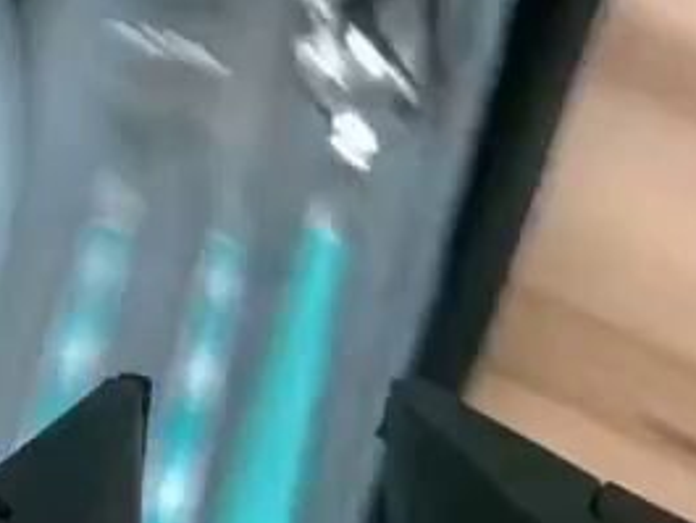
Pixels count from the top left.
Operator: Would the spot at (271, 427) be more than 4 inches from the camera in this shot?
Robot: Yes
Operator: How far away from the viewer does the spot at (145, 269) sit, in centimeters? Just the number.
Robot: 21.7
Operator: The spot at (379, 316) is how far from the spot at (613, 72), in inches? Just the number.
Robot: 3.2
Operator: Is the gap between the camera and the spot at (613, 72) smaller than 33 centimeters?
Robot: Yes
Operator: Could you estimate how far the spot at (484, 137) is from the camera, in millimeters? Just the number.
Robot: 211
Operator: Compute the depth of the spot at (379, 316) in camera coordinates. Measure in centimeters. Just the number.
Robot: 21.5
